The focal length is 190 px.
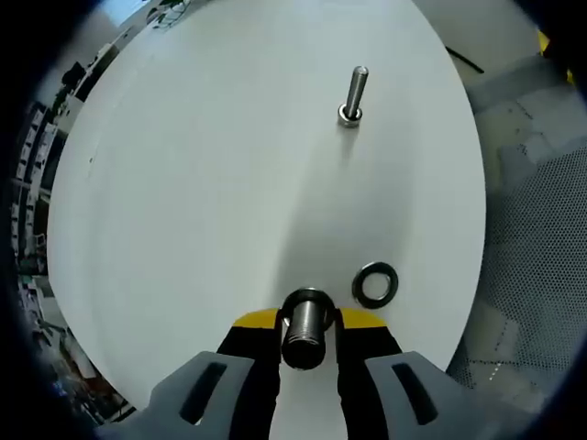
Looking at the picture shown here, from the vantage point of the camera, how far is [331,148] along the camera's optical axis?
15.0cm

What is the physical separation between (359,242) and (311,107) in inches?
4.93

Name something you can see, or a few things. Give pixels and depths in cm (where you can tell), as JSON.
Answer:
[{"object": "dark metal ring-shaped washer", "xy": [375, 284]}, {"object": "large white round table", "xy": [202, 182], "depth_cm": 15.2}, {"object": "slim silver threaded stud", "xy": [353, 93], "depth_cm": 11.1}]

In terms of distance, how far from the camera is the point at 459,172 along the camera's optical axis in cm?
14.3

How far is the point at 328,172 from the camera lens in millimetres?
148

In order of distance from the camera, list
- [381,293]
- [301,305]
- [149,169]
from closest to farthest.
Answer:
[301,305]
[381,293]
[149,169]

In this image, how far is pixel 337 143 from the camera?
0.492 ft

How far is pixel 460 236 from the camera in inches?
5.42

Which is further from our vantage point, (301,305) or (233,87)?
(233,87)

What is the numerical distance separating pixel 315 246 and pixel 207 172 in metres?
0.113

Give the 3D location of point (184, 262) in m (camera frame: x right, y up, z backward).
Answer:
(-0.107, -0.035, -0.146)

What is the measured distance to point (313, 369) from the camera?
0.133 metres

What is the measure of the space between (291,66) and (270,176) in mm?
137

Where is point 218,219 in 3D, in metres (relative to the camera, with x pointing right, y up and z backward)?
(-0.071, 0.003, -0.148)

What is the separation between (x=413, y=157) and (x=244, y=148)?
0.487ft

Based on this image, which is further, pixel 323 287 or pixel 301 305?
pixel 323 287

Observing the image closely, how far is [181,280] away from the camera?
0.476 feet

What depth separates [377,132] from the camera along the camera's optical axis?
15.0 centimetres
